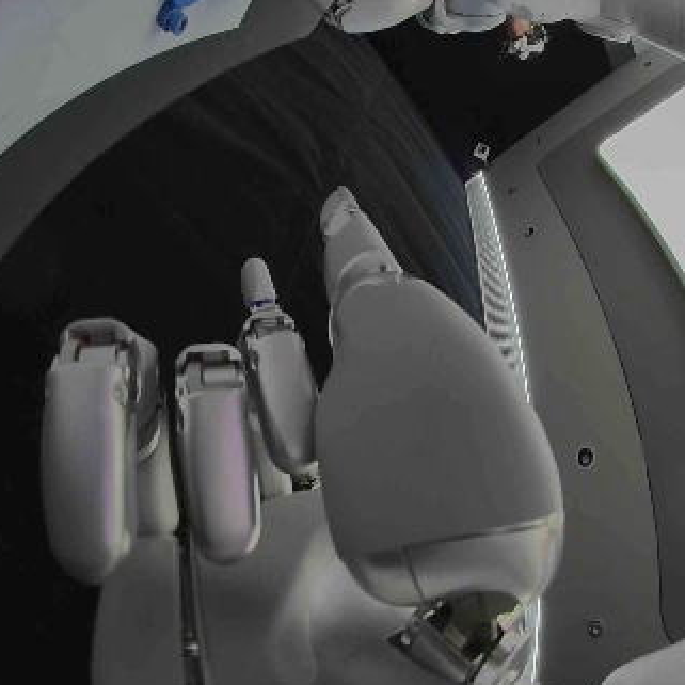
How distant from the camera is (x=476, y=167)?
2581 millimetres

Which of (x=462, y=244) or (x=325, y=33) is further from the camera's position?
(x=462, y=244)

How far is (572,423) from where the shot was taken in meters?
1.237

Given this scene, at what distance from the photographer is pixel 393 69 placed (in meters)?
1.984

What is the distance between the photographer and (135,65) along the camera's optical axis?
0.169 meters

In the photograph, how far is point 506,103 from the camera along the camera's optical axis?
204.2cm

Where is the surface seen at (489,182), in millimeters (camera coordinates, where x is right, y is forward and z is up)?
(1456, 2429, 1235)

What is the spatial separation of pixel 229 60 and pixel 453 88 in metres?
2.535

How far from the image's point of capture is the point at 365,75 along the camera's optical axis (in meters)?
1.598

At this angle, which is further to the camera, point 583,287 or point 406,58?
point 406,58

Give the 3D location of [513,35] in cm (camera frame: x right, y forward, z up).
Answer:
(106.1, 116.2, 147.2)

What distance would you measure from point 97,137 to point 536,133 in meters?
3.177

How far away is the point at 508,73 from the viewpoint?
1.845m

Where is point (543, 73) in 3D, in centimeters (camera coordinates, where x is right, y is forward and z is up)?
(183.0, 175.1, 189.0)

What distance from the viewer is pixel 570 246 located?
1.553 meters

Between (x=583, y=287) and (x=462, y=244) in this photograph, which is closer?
(x=583, y=287)

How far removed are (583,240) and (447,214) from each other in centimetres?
100.9

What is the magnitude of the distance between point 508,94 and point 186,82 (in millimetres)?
2875

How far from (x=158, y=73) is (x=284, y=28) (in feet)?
1.235

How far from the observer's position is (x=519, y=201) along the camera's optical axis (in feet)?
6.732

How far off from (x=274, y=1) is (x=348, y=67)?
1.469 m
